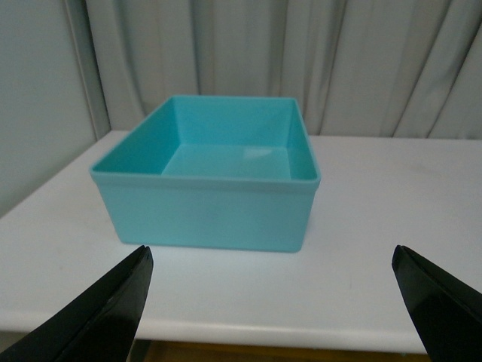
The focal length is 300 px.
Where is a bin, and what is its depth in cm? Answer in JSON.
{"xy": [212, 207], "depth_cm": 33.7}
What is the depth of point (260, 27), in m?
0.552
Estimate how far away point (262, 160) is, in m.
0.583
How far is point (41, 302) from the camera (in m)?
0.324
